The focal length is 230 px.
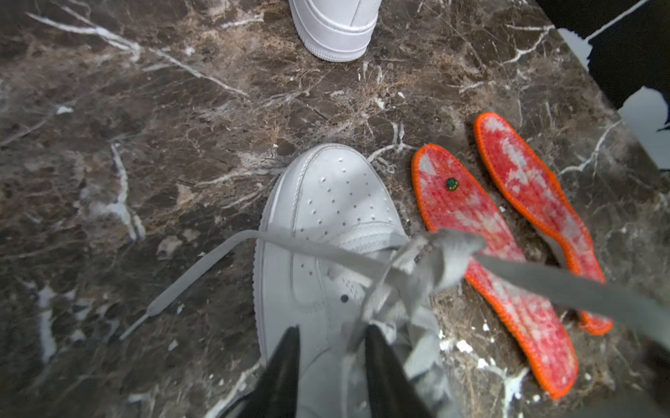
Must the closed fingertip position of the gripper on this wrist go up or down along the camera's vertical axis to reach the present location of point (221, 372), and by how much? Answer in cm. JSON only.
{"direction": "down", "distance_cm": 5.2}

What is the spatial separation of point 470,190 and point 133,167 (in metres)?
0.289

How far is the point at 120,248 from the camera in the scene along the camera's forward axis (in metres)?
0.156

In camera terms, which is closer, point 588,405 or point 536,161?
point 588,405

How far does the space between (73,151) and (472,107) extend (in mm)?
379

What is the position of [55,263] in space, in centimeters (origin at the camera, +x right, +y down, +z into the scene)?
(-16.9, 3.6, 14.5)

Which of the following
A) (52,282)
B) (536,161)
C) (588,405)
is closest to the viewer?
(52,282)

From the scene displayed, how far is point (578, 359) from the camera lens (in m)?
0.221

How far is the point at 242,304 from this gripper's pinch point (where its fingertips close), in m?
0.094

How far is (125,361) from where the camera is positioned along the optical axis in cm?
14.1

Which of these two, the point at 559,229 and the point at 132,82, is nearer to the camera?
the point at 132,82

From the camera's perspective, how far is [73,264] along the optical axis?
147mm

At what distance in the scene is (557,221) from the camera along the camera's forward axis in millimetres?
236

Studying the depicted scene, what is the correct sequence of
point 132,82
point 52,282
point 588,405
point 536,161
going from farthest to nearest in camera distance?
1. point 536,161
2. point 588,405
3. point 132,82
4. point 52,282

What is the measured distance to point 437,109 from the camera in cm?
26.8

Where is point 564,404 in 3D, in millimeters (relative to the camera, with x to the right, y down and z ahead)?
(205, 165, 204)

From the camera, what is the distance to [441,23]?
1.031 ft

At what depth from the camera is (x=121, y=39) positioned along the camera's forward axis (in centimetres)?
19.5

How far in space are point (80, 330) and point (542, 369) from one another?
0.332m

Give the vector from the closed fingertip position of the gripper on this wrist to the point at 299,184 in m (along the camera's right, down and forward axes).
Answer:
(-0.019, -0.061, 0.056)

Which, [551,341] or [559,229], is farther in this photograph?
[559,229]

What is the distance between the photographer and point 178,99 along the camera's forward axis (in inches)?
7.63

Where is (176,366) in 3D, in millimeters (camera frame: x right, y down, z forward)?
(-95, 96, 146)

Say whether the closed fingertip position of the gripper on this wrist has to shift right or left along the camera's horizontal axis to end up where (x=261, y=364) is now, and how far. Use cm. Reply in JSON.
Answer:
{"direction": "left", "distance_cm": 4.5}

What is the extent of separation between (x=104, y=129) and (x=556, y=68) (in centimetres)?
56.1

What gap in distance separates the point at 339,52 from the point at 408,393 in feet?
0.821

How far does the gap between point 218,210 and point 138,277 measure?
6.3cm
